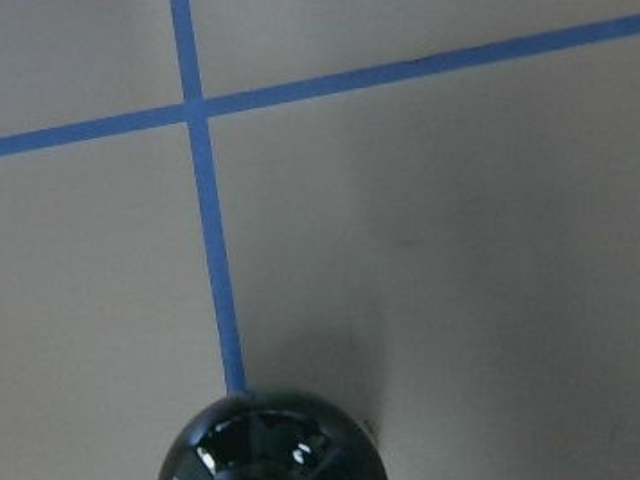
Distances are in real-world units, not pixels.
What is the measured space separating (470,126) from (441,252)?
6.4cm

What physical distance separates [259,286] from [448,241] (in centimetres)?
9.5

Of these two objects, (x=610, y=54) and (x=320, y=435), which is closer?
(x=320, y=435)

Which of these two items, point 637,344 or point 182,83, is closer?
point 637,344

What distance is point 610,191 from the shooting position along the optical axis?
408mm

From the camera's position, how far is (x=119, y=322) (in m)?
0.413

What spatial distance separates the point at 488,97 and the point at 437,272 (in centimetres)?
9.0

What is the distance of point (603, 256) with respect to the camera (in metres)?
0.403

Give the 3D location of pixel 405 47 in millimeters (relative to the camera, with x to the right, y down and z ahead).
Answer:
(42, -96, 426)

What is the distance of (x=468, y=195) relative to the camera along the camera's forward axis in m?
0.412

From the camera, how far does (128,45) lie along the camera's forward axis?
43.6cm

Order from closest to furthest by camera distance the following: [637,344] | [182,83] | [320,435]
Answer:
[320,435] → [637,344] → [182,83]

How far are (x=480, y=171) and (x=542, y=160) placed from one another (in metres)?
0.029

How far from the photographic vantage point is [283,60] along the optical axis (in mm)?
429

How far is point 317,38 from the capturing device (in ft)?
1.409

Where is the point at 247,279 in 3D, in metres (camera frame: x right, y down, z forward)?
(-0.036, 0.020, 0.412)

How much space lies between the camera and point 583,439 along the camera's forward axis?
0.390 m

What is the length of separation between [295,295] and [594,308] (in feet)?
0.465

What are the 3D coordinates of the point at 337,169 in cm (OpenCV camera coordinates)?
(0.8, -3.5, 41.8)

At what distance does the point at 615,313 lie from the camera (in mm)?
398

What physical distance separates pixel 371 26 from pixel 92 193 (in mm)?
165

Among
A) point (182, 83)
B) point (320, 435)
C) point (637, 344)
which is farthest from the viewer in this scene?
point (182, 83)

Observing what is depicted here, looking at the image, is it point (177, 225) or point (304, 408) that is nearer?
point (304, 408)
